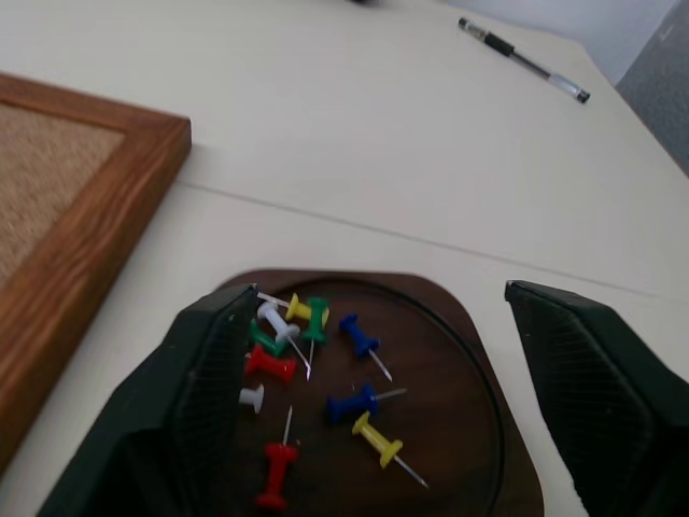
What's the camera's distance to the spot at pixel (x=23, y=341)?
Answer:
11 cm.
camera to the spot at pixel (x=209, y=360) distance pls
Answer:
7 cm.
Looking at this photo, is the spot at pixel (x=41, y=383) or the spot at pixel (x=604, y=414) farther from where the picture was taken?
Answer:
The spot at pixel (x=41, y=383).
Tell me how far into the scene the spot at pixel (x=177, y=327) sits, measured from the camera.
Answer:
7 cm.
Depth reading at the spot at pixel (x=216, y=200)?
Answer:
18 cm.
